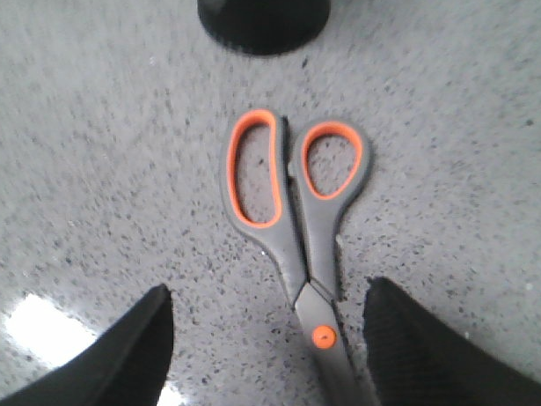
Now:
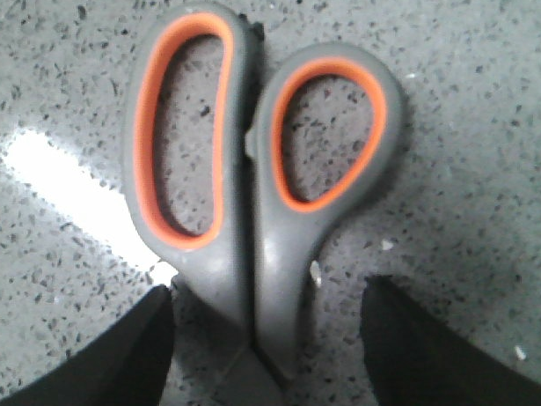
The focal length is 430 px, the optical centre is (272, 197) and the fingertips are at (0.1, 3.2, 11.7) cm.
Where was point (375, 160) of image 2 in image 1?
[360, 170]
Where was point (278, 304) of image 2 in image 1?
[320, 255]
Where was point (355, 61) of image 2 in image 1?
[340, 123]
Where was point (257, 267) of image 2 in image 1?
[304, 234]
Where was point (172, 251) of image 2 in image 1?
[253, 229]
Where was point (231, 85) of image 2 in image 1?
[277, 142]
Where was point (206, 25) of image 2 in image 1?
[259, 116]
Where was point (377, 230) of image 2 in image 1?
[371, 211]
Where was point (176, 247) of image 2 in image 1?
[255, 227]
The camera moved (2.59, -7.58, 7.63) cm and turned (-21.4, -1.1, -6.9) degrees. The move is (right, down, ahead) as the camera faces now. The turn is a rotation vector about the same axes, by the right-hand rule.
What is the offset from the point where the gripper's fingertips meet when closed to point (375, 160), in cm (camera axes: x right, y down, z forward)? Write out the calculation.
Same point in image 1: (360, 170)
Lens distortion: small
With the camera's turn undone = (360, 170) rotated by (21.4, 1.1, 6.9) degrees = (391, 10)
Shift in y = 10 - 160 = -150 px
Pixels from centre = 10 - 197 = -187 px
Depth = (focal length * move down - pixels from centre * move ahead) / shift = (430 * (-7.58) - (-187) * 7.63) / (-150) = (-3259.4 - (-1426.81)) / (-150) = -1832.59 / (-150) = 12.2 cm
Right of the camera = (x - centre x) * depth / focal length = (375 - 272) * 12.2 / 430 = 2.9 cm
Down from the camera = (y - centre y) * depth / focal length = (160 - 197) * 12.2 / 430 = -1.0 cm
From the fingertips = (right, down, depth) - fingertips = (2.9, -1.0, 12.2) - (0.1, 3.2, 11.7) = (2.8, -4.2, 0.5) cm
Between the fingers? no
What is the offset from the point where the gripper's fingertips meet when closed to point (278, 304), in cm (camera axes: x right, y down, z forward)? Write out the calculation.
Same point in image 1: (320, 255)
Lens distortion: small
With the camera's turn undone = (320, 255) rotated by (21.4, 1.1, 6.9) degrees = (332, 98)
Shift in y = 98 - 304 = -206 px
Pixels from centre = 98 - 197 = -99 px
Depth = (focal length * move down - pixels from centre * move ahead) / shift = (430 * (-7.58) - (-99) * 7.63) / (-206) = (-3259.4 - (-755.37)) / (-206) = -2504.03 / (-206) = 12.2 cm
Right of the camera = (x - centre x) * depth / focal length = (278 - 272) * 12.2 / 430 = 0.2 cm
Down from the camera = (y - centre y) * depth / focal length = (304 - 197) * 12.2 / 430 = 3.0 cm
From the fingertips = (right, down, depth) - fingertips = (0.2, 3.0, 12.2) - (0.1, 3.2, 11.7) = (0.1, -0.2, 0.5) cm
Between the fingers? yes
